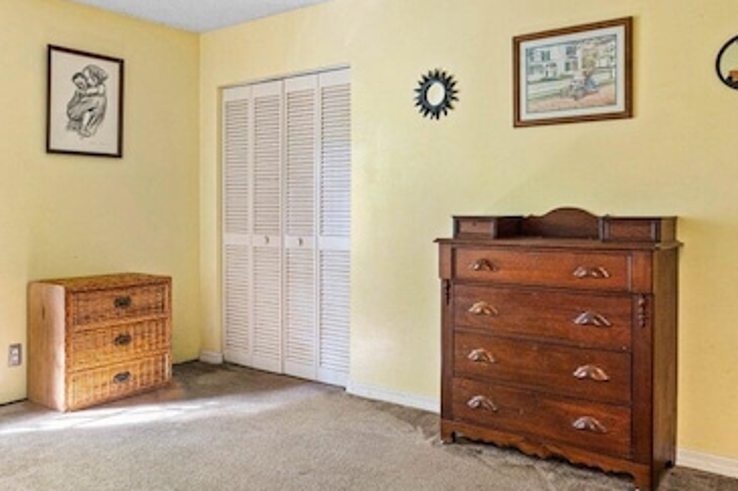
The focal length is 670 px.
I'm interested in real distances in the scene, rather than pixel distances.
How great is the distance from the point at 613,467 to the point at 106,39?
3.76 m

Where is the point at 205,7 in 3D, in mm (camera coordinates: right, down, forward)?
(-1033, -1504, 4134)

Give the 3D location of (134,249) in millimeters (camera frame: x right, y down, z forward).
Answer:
(-1583, 24, 4471)

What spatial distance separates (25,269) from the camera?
12.6 ft

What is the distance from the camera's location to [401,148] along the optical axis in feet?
12.5

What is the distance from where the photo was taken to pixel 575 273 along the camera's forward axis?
9.19ft

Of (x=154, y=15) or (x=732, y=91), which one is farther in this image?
(x=154, y=15)

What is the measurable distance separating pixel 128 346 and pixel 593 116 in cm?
284

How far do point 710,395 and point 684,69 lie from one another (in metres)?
1.39

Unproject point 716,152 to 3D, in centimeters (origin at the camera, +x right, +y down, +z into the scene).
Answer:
(145, -39, 284)

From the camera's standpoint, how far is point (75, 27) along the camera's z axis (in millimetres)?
4033

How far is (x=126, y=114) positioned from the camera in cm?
435

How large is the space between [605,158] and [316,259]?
1.89m

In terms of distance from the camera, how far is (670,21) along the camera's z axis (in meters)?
2.92

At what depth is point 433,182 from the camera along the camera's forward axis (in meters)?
3.69

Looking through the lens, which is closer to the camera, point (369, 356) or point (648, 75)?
point (648, 75)

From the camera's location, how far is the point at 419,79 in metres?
3.70

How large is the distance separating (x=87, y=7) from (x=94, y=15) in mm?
61

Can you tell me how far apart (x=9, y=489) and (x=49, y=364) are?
1157 mm

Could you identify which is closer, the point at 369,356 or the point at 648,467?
the point at 648,467

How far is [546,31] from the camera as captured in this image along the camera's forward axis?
10.6 feet

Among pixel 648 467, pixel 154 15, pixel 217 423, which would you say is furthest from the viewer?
pixel 154 15

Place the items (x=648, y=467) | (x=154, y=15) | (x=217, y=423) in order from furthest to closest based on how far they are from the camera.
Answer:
(x=154, y=15)
(x=217, y=423)
(x=648, y=467)
